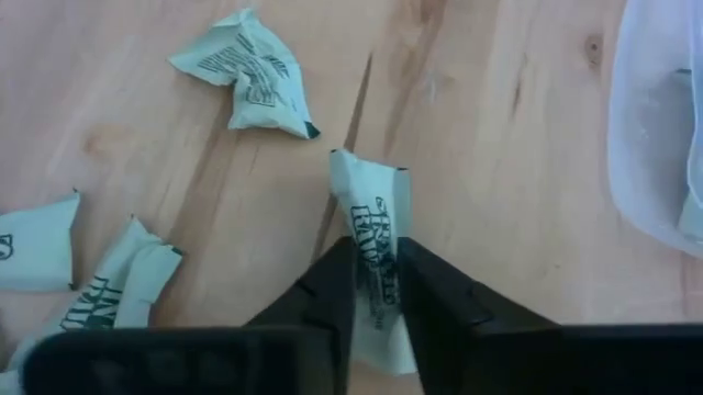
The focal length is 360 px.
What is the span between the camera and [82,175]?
0.109 meters

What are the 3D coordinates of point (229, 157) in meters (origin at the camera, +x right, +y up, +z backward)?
(-0.038, 0.012, -0.115)

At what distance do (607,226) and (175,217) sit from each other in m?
0.142

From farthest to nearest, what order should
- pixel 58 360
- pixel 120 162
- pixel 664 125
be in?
pixel 664 125 > pixel 120 162 > pixel 58 360

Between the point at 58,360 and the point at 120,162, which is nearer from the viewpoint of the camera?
the point at 58,360

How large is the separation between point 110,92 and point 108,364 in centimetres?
10.9

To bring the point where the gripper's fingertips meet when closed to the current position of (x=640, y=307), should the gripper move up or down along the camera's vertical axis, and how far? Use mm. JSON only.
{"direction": "down", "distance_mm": 18}

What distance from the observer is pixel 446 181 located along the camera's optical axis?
119mm

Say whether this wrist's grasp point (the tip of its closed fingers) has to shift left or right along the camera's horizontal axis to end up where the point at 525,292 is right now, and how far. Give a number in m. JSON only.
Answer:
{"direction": "right", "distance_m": 0.046}

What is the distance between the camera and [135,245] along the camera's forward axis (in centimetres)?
10.0

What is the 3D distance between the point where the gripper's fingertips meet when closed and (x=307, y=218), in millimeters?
26

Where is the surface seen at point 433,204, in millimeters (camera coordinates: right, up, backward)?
(28, -3, -117)

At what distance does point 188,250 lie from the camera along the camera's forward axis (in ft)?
0.350

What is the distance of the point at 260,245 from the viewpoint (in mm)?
109

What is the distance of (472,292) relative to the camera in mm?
71

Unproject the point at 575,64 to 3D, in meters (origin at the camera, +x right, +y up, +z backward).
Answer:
(0.087, 0.051, -0.136)

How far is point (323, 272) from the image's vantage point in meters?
0.080

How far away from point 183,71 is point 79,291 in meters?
0.074

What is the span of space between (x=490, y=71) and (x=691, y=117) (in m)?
0.078

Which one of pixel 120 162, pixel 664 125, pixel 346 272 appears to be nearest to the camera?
pixel 346 272

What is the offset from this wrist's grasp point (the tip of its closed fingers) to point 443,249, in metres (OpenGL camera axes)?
(0.019, 0.002, -0.005)

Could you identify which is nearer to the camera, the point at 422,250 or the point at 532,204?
the point at 422,250

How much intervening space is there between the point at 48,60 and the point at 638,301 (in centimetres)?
20.9

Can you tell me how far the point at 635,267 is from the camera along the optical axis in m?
0.118

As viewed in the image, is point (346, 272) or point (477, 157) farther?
point (477, 157)

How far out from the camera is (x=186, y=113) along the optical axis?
0.117m

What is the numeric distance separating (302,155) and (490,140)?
0.214 ft
